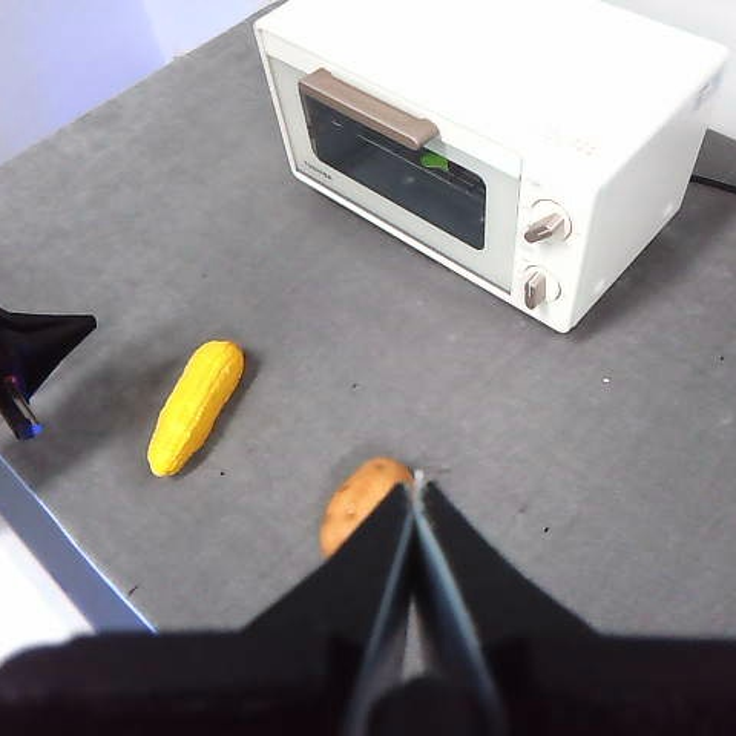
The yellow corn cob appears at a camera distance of 60.1 cm.
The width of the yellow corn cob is 4.4 cm.
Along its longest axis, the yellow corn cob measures 12.9 cm.
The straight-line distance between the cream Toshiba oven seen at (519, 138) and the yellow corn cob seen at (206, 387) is 33.1 cm.
